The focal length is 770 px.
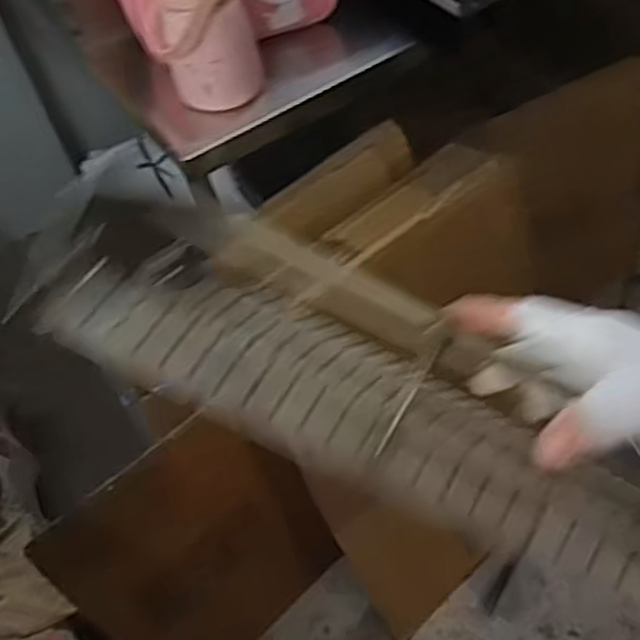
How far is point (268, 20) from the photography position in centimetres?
98.6

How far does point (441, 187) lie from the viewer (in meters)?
1.05

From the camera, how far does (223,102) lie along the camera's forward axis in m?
0.93

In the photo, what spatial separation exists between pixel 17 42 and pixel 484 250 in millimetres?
1150

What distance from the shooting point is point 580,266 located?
149.5 centimetres

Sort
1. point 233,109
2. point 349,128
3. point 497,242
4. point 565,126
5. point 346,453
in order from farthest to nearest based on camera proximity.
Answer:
1. point 349,128
2. point 565,126
3. point 497,242
4. point 233,109
5. point 346,453

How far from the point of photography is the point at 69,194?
1769 millimetres

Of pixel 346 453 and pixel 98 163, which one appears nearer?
pixel 346 453

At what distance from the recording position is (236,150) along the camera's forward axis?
3.108 ft

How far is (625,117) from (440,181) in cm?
52.8

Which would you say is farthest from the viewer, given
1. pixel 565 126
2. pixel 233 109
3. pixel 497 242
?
pixel 565 126

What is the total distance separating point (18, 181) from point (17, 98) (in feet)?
0.59

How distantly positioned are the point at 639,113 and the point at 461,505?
1270mm

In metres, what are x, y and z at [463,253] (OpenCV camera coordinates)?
(0.200, -0.093, 1.050)

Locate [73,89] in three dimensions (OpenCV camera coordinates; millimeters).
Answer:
(-545, -515, 1725)

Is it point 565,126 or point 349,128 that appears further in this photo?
point 349,128

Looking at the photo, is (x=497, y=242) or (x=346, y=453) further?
(x=497, y=242)

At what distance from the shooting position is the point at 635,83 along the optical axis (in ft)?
4.38

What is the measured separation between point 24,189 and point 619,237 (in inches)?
50.73

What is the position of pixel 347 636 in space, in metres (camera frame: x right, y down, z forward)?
(0.047, 0.510, 1.254)

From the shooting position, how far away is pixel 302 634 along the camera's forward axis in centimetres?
127.1

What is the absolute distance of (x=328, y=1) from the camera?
1.01 m

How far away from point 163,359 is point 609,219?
4.303 ft
